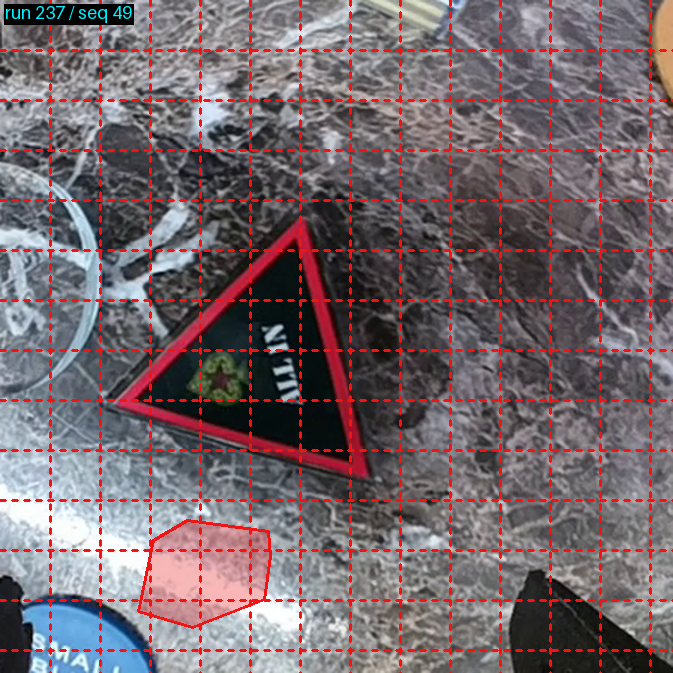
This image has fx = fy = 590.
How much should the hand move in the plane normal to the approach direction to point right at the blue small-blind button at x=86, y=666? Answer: left: 5.4 cm, then down: 6.8 cm
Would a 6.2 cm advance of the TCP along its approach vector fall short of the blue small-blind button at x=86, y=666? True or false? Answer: false
